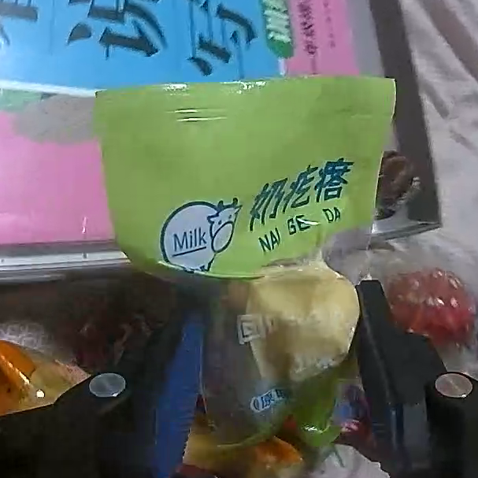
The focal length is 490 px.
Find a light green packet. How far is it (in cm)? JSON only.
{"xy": [227, 180], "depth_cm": 9.2}
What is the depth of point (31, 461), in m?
0.061
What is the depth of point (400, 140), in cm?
25.6
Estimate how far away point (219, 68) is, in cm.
19.3
